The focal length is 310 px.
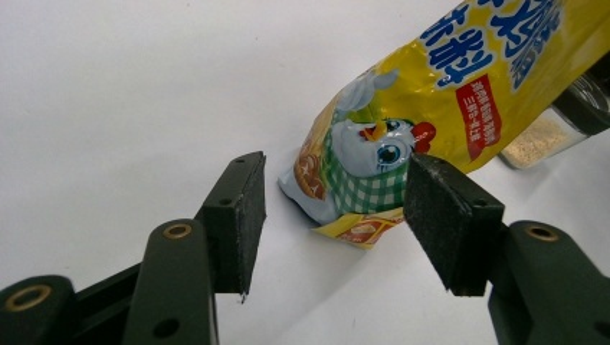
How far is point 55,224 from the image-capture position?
0.481ft

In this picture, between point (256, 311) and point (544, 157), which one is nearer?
point (256, 311)

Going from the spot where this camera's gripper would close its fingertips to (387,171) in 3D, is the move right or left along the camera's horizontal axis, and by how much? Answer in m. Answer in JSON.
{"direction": "right", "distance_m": 0.026}

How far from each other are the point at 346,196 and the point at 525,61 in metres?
0.09

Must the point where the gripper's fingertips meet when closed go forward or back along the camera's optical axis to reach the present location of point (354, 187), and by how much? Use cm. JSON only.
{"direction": "forward", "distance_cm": 3.6}

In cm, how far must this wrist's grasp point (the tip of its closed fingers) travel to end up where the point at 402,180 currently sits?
3.9

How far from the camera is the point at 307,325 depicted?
0.17 m

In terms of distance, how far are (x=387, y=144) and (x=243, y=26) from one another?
18.8cm

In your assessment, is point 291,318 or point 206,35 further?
point 206,35

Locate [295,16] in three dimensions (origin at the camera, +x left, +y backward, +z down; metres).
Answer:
(0.007, -0.296, -0.148)

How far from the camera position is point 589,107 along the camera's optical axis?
24.7 cm

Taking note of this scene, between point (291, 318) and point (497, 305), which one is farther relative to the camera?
point (291, 318)

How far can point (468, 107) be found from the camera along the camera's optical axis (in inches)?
4.73

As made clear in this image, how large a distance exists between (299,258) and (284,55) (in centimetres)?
17.1

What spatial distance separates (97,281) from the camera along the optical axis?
5.59 inches

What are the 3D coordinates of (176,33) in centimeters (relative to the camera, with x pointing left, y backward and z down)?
(9.5, -23.1, -10.3)

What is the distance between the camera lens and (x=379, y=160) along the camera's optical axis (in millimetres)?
139

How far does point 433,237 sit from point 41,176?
18.1 centimetres

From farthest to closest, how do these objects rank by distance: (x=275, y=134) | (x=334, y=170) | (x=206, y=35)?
(x=206, y=35), (x=275, y=134), (x=334, y=170)

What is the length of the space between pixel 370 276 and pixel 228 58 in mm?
188

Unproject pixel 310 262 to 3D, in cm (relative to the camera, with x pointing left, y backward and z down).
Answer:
(-0.4, -18.5, 5.4)

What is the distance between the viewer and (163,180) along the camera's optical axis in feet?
0.58

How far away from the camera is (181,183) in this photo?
0.18 meters

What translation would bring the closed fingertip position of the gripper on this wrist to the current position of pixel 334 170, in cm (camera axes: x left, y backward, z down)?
(-0.5, -4.5, -0.7)

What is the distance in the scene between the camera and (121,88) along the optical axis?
0.19 m

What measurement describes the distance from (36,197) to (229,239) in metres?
0.13

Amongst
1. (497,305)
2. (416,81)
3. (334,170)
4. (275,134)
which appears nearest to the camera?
(497,305)
